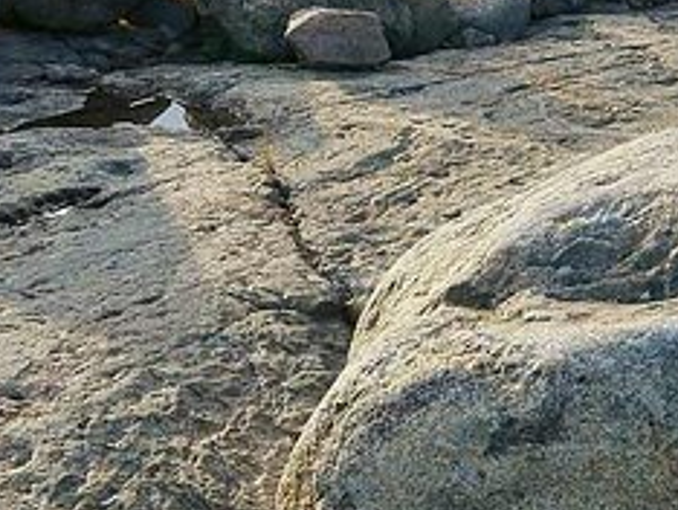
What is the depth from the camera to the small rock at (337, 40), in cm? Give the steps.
Edges: (284, 41), (389, 41)
Real size parallel to the image plane ~ 26.8 cm
Size in the image = 389 - 284 = 105 px
Focal length ~ 1880 px
Depth = focal length * real size / size in the image = 1880 * 26.8 / 105 = 479.8 cm
